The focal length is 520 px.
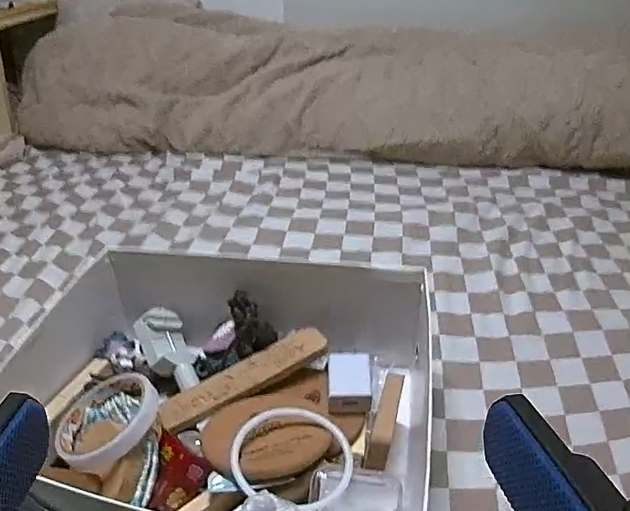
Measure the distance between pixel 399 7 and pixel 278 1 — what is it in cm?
28.0

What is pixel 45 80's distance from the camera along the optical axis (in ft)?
3.130

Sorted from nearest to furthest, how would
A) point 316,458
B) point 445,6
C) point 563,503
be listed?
point 563,503 → point 316,458 → point 445,6

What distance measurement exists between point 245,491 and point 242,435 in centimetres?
4.3

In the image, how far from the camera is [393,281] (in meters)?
0.446

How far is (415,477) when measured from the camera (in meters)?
0.303

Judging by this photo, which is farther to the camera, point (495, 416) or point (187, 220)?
point (187, 220)

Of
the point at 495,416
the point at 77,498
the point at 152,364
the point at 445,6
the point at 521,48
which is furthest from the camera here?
the point at 445,6

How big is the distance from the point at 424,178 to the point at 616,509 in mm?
831

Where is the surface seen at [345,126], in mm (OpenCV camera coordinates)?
(57, -234, 926)

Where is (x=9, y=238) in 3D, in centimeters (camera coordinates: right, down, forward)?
(-46.0, -2.5, 68.9)

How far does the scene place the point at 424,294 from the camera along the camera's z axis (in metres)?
0.431

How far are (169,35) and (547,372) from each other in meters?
0.904

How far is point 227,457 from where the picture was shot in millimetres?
330

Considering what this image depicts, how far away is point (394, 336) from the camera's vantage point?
470mm

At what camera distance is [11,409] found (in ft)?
0.303

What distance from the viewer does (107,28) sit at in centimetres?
94.8

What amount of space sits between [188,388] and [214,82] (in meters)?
0.702

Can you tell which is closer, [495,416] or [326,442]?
[495,416]

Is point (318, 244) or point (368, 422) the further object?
point (318, 244)

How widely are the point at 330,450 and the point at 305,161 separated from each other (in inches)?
25.70

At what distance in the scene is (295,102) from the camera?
0.940 metres

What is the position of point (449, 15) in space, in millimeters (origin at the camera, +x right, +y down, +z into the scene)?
(315, -541, 1065)
